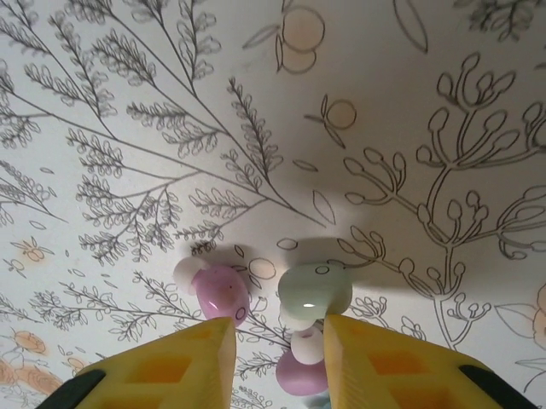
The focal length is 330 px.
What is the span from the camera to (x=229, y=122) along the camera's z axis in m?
0.086

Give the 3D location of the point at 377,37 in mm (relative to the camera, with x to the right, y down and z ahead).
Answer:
(21, -35, 69)

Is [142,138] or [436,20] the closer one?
[436,20]

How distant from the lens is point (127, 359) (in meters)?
0.068

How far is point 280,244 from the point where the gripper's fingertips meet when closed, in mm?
25

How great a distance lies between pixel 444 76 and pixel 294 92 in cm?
3.2

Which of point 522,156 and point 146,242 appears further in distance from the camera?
point 146,242

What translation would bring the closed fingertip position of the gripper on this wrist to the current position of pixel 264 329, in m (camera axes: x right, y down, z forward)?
(-0.005, 0.010, 0.029)

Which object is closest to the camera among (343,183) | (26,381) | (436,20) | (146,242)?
(436,20)

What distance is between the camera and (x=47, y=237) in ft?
0.410

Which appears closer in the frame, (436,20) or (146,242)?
(436,20)

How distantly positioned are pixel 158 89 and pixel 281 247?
0.184 feet

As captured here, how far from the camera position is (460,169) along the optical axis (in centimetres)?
7.8

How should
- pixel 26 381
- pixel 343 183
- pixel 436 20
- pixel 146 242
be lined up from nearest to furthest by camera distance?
1. pixel 436 20
2. pixel 343 183
3. pixel 146 242
4. pixel 26 381

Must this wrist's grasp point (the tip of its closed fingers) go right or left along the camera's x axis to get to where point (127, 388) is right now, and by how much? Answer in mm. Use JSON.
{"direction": "left", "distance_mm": 27}

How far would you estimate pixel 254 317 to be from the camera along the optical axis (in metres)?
0.120

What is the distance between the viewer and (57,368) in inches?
6.96

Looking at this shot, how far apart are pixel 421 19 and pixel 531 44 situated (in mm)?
21

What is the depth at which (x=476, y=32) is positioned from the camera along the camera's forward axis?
0.065m

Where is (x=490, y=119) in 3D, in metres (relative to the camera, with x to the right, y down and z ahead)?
(0.047, -0.018, 0.071)

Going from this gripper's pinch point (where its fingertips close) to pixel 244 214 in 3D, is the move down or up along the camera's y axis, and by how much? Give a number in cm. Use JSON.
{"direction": "up", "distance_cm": 3.3}

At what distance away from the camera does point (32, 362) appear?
0.180 m

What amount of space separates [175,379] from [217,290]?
3.2 centimetres

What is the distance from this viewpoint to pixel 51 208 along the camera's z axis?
11.7cm

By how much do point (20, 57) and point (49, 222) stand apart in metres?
0.057

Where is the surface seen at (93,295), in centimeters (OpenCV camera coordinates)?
(-7.5, 3.8, 13.7)
